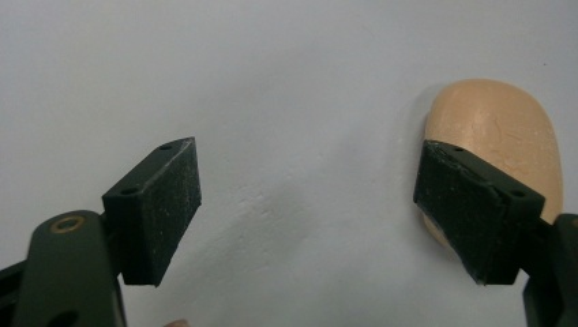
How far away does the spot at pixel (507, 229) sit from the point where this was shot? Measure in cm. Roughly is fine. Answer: The spot at pixel (507, 229) sits about 7 cm away.
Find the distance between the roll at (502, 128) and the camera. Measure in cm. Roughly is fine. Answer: Its depth is about 13 cm.
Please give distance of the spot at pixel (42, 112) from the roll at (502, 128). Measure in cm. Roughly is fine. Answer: Straight line: 24 cm.
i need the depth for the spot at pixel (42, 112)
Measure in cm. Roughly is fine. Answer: 17 cm, roughly.
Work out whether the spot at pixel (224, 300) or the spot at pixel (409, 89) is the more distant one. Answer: That would be the spot at pixel (409, 89).
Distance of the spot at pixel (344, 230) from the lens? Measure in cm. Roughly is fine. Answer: Approximately 14 cm.
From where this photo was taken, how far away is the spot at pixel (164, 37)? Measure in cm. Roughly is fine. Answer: Close to 19 cm.
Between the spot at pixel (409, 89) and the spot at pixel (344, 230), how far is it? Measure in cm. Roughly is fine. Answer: I get 9 cm.
